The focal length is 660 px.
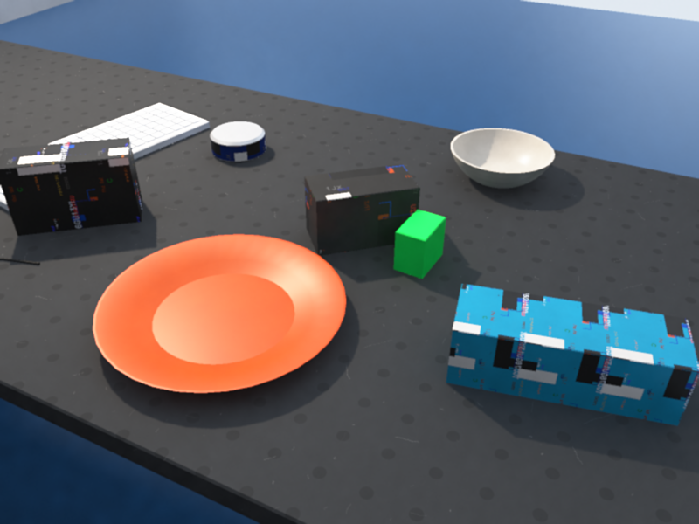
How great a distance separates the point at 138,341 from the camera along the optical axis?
0.668 meters

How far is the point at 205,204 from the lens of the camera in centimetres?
91.1

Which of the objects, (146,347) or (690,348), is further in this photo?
(146,347)

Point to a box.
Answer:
(358, 207)

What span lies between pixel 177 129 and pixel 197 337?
1.677 ft

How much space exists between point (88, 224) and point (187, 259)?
174 mm

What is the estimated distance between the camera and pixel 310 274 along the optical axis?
75.3cm

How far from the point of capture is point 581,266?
794 millimetres

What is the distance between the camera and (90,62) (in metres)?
1.398

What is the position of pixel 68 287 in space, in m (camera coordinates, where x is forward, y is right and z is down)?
(0.756, -0.323, 0.030)

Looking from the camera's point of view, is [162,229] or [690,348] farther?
[162,229]

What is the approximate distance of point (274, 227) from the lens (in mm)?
864

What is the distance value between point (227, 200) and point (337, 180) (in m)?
0.194

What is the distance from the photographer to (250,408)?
1.994 feet

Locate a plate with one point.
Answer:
(219, 313)

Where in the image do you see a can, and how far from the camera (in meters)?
[238,141], 0.996 meters

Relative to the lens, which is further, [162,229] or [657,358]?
[162,229]

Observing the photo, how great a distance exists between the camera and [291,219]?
880 millimetres

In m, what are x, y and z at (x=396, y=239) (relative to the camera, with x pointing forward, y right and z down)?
(0.761, 0.054, -0.026)

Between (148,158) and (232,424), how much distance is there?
0.572 m
